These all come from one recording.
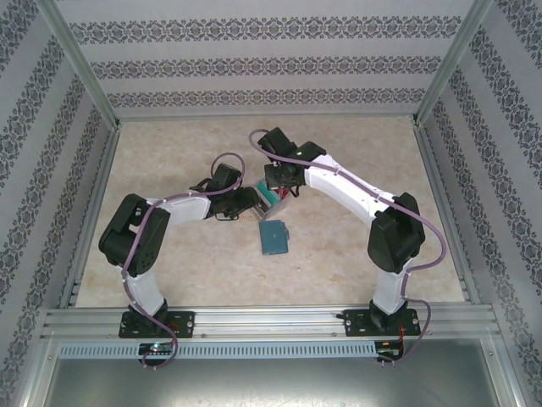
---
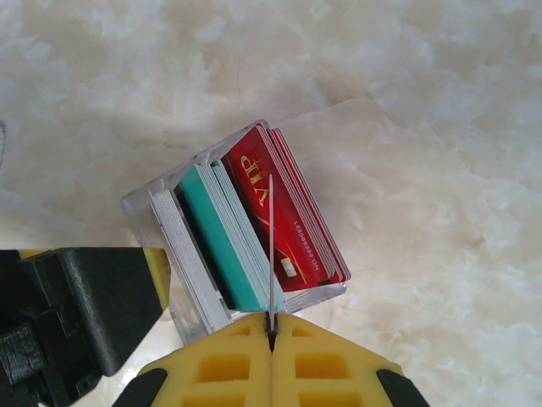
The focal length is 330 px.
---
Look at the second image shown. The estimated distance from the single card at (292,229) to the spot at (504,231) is 16.5 cm.
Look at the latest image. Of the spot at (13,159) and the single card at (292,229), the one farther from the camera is the spot at (13,159).
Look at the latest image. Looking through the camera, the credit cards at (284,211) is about 17.3 cm away.
